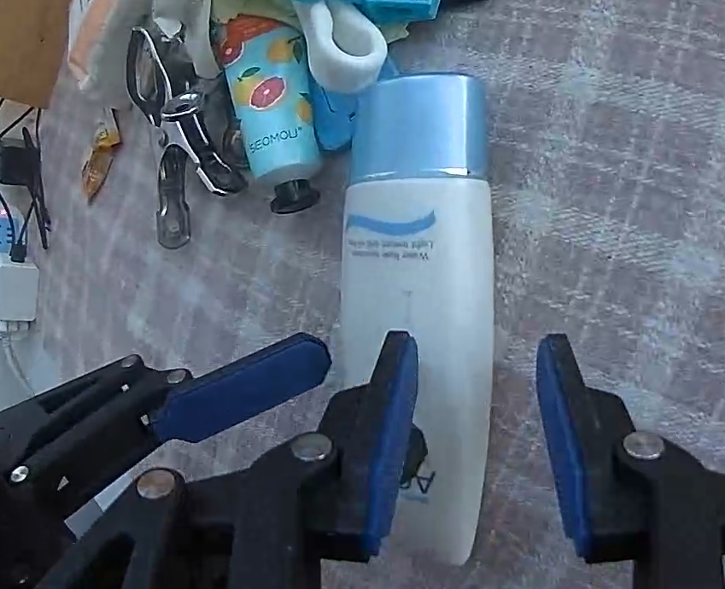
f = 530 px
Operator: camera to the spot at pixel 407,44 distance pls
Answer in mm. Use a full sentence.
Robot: Looking through the camera, the spot at pixel 407,44 is about 160 mm away.
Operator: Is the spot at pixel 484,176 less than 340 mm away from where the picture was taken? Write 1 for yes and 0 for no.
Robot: 1
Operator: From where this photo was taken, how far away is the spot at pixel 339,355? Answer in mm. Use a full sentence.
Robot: The distance between the lens and the spot at pixel 339,355 is 180 mm.
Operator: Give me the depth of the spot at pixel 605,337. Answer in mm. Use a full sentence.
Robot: The spot at pixel 605,337 is at a depth of 126 mm.
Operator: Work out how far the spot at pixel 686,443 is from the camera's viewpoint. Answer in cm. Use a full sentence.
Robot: The distance between the lens and the spot at pixel 686,443 is 11.2 cm.
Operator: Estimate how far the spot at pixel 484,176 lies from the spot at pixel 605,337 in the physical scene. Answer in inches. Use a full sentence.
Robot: The vector from the spot at pixel 605,337 to the spot at pixel 484,176 has a length of 2.1 in.
